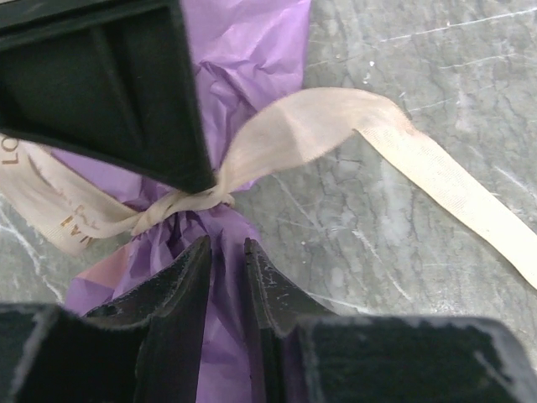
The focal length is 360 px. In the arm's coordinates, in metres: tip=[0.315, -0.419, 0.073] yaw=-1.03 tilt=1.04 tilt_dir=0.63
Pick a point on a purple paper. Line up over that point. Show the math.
Purple paper: at (246, 34)
Where the gripper would land: (247, 249)
Gap right in the image ≈ 0.004 m
Gap up in the image ≈ 0.111 m
Image right, in the arm's axes = (cos(yaw), sin(yaw)) = (cos(-1.03), sin(-1.03)) = (0.515, -0.857)
Image up, in the arm's axes = (-sin(yaw), cos(yaw)) = (0.857, 0.515)
Move = gap right × image right + gap up × image up = 0.004 × (0.515, -0.857) + 0.111 × (0.857, 0.515) = (0.097, 0.054) m
New position = tip + move = (0.315, -0.419) + (0.097, 0.054) = (0.412, -0.365) m
Distance to move = √(0.097² + 0.054²) = 0.111 m
Lined up before the move (within 0.02 m)? 0.111 ≥ 0.02, so no
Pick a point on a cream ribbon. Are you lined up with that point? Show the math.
Cream ribbon: at (273, 149)
Where the gripper would land: (247, 249)
Gap right in the image ≈ 0.017 m
Gap up in the image ≈ 0.048 m
Image right, in the arm's axes = (cos(yaw), sin(yaw)) = (cos(-1.03), sin(-1.03)) = (0.515, -0.857)
Image up, in the arm's axes = (-sin(yaw), cos(yaw)) = (0.857, 0.515)
Move = gap right × image right + gap up × image up = 0.017 × (0.515, -0.857) + 0.048 × (0.857, 0.515) = (0.050, 0.010) m
New position = tip + move = (0.315, -0.419) + (0.050, 0.010) = (0.365, -0.409) m
Distance to move = √(0.050² + 0.010²) = 0.051 m
Lined up (within 0.02 m)? 0.051 ≥ 0.02, so no
